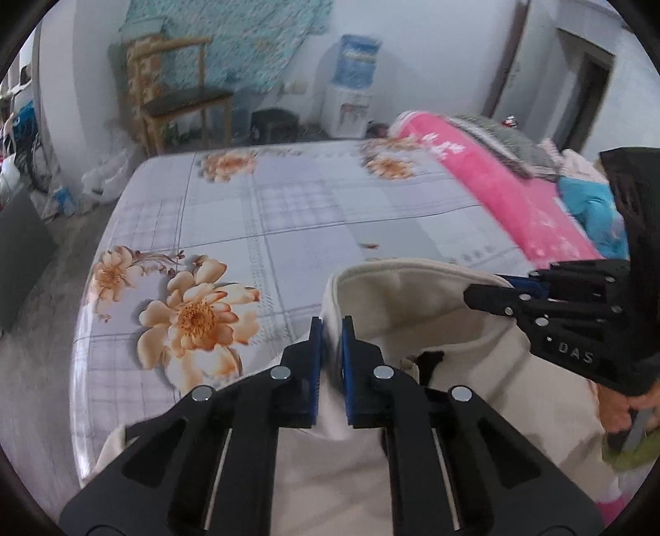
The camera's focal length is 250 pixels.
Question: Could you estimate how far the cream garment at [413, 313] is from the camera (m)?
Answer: The camera is 0.185 metres from the cream garment at [413, 313].

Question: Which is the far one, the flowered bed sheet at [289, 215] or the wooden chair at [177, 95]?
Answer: The wooden chair lies farther out.

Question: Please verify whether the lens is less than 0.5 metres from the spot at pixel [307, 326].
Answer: Yes

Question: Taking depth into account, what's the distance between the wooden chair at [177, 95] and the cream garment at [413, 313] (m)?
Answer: About 1.379 metres.

